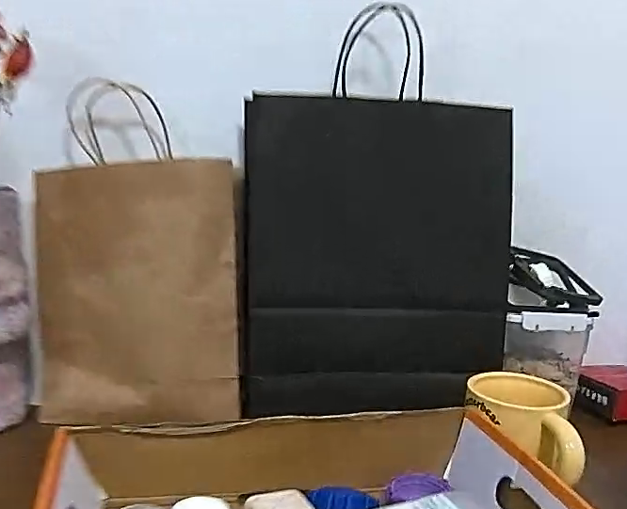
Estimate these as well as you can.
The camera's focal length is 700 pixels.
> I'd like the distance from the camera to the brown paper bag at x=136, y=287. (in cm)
Looks like 66.7 centimetres.
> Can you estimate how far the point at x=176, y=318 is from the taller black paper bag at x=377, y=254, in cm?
The distance is about 20.0 centimetres.
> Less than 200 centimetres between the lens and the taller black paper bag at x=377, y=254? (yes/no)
yes
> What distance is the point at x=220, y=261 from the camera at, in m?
Close to 0.670 metres.
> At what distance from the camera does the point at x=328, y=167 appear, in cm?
63.9 centimetres from the camera.
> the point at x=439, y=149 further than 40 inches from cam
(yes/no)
no
